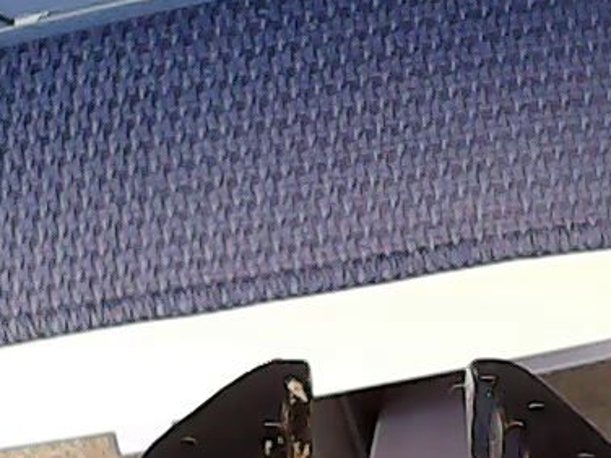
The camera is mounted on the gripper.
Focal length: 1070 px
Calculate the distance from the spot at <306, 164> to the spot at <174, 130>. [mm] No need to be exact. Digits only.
44
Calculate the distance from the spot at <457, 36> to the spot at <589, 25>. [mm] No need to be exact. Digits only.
42
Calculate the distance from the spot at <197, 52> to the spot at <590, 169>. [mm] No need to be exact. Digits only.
132
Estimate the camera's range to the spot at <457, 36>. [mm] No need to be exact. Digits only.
336
